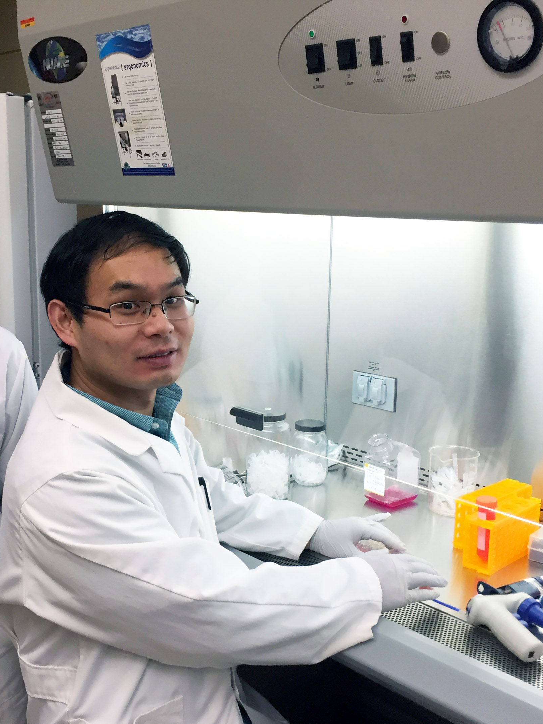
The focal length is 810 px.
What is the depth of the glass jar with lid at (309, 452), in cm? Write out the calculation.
Opposite edges: (309, 418), (309, 486)
Physical span ≈ 15.4 cm
Span in the image = 486 - 418 = 68 px
Depth = focal length · physical span / span in the image = 810 · 15.4 / 68 = 183.4 cm
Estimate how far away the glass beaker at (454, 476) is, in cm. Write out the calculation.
Opposite edges: (453, 445), (453, 516)
Physical span ≈ 14.9 cm
Span in the image = 516 - 445 = 71 px
Depth = focal length · physical span / span in the image = 810 · 14.9 / 71 = 170.0 cm
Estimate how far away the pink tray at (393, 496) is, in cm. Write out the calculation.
Opposite edges: (367, 504), (415, 492)
Physical span ≈ 10.1 cm
Span in the image = √((415 - 367)² + (504 - 492)²) = 49 px
Depth = focal length · physical span / span in the image = 810 · 10.1 / 49 = 167.0 cm
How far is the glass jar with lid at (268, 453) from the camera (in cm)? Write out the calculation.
Opposite edges: (270, 408), (267, 494)
Physical span ≈ 19.4 cm
Span in the image = √((270 - 267)² + (494 - 408)²) = 86 px
Depth = focal length · physical span / span in the image = 810 · 19.4 / 86 = 182.7 cm
